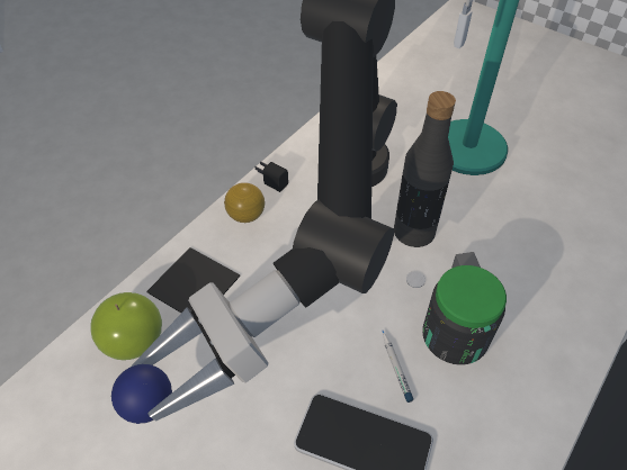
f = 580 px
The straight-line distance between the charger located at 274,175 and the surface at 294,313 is 21.8 cm.
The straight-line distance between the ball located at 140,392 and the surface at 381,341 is 29.7 cm.
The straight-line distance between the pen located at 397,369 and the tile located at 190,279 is 29.4 cm.
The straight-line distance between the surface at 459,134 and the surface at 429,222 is 23.6 cm.
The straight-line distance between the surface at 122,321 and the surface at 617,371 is 128.8 cm.
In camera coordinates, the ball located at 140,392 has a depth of 54.3 cm.
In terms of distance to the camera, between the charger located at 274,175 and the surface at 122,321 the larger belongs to the charger located at 274,175.
